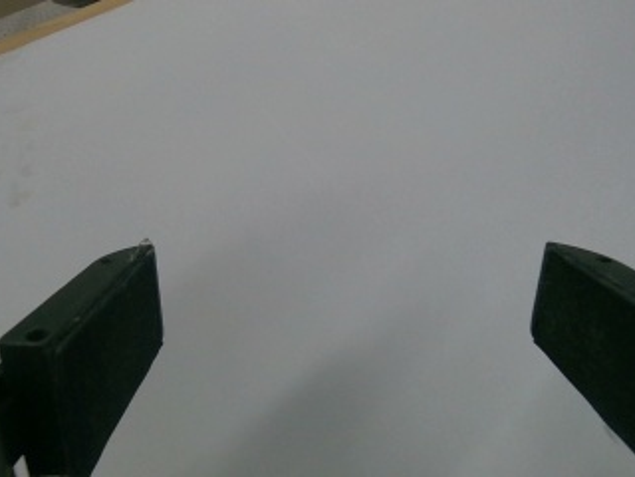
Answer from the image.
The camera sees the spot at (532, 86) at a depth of 23.6 cm.
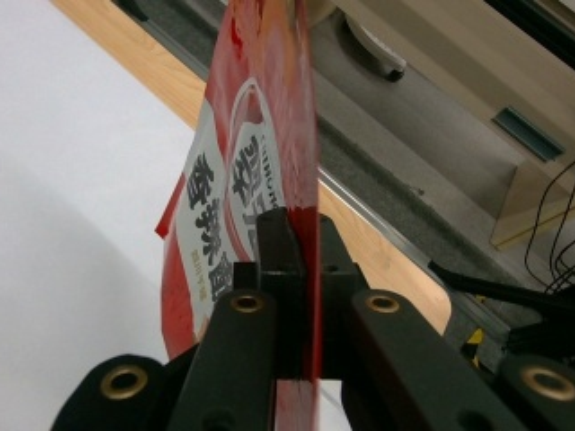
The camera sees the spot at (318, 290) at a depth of 7.6 cm.
